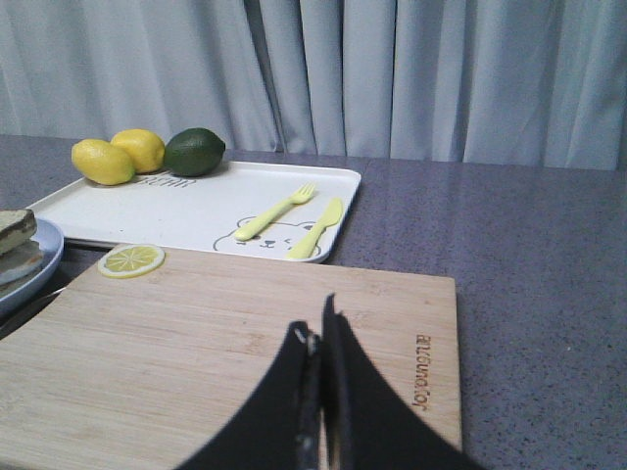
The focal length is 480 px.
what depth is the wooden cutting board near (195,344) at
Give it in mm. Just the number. 348
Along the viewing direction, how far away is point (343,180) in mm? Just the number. 668
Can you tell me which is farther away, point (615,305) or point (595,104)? point (595,104)
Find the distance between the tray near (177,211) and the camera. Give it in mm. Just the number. 592
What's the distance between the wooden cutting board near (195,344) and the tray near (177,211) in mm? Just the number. 277
